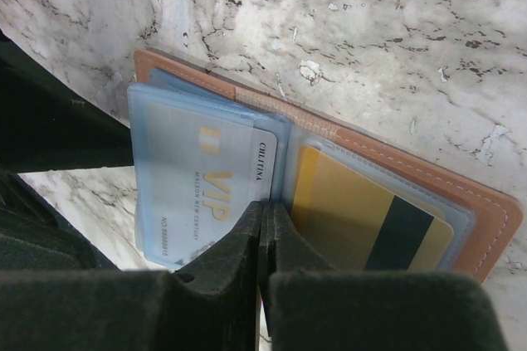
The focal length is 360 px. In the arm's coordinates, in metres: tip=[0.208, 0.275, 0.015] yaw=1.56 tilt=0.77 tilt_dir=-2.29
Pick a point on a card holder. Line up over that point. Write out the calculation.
Card holder: pixel (494, 211)
Going straight down, the gripper lands at: (275, 202)
Offset right in the picture ~ 0.079 m
Offset up in the picture ~ 0.023 m (measured parallel to the ground, though from here the point appears below the landing spot)
Picture right, in the arm's axes = (cos(yaw), sin(yaw)) = (cos(1.56), sin(1.56)) = (0.011, 1.000)
Picture up, in the arm's axes = (-sin(yaw), cos(yaw)) = (-1.000, 0.011)
Move = offset right * picture right + offset up * picture up = 0.079 * (0.011, 1.000) + 0.023 * (-1.000, 0.011) = (-0.022, 0.079) m
Goal = tip + move = (0.208, 0.275) + (-0.022, 0.079) = (0.186, 0.354) m
Distance to move = sqrt((-0.022)**2 + 0.079**2) = 0.082 m
Lined up before moving (within 0.02 m)? 0.082 >= 0.02, so no
